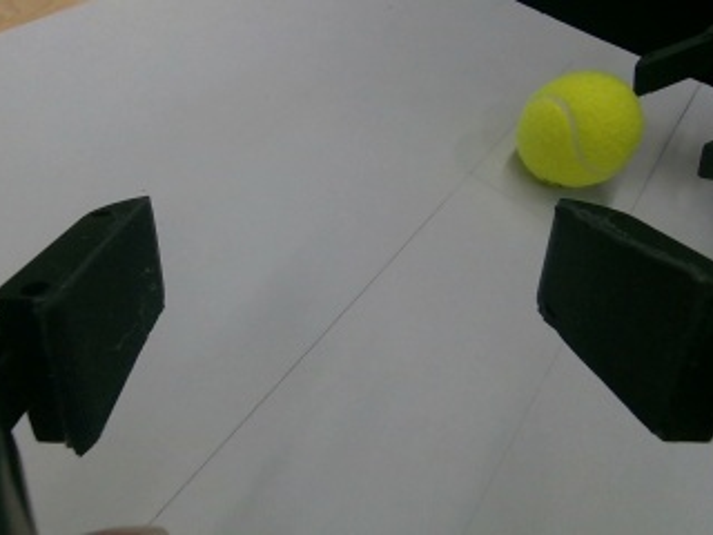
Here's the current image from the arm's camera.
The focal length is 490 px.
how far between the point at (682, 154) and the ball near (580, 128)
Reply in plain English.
Just about 5.8 in.
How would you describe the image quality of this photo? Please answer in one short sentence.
The image is slightly soft and grainy, with rather dim lighting.
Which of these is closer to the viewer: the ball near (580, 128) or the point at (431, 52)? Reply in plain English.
Looks like the ball near (580, 128).
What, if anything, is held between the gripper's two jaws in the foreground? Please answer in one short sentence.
The gripper's jaws are open and hold nothing.
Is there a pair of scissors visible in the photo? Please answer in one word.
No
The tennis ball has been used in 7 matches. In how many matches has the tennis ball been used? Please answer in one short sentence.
The tennis ball has been used in 7 matches.
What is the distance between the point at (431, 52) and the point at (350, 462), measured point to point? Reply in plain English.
12.5 in
